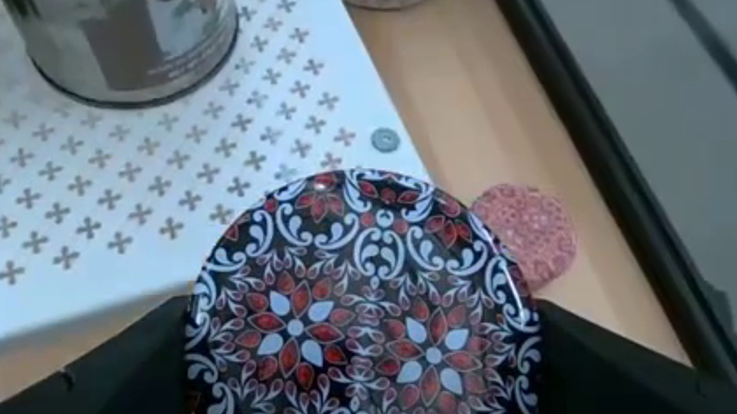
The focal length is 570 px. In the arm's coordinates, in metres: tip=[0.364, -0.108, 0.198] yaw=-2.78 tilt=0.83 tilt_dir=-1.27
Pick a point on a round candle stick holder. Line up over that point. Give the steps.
Round candle stick holder: pixel (357, 353)
Going straight down, the gripper lands at: (365, 327)
Error right in the image ≈ -0.005 m
Error up in the image ≈ -0.010 m
Image right, in the arm's axes = (cos(yaw), sin(yaw)) = (cos(-2.78), sin(-2.78)) = (-0.935, -0.354)
Image up, in the arm's axes = (-sin(yaw), cos(yaw)) = (0.354, -0.935)
Move = error right × image right + error up × image up = -0.005 × (-0.935, -0.354) + (-0.010) × (0.354, -0.935) = (0.001, 0.011) m
Target = tip + move = (0.364, -0.108) + (0.001, 0.011) = (0.365, -0.097) m
Length of the move = √(0.001² + 0.011²) = 0.011 m
Lined up to begin with (within 0.02 m)? 0.011 < 0.02, so yes
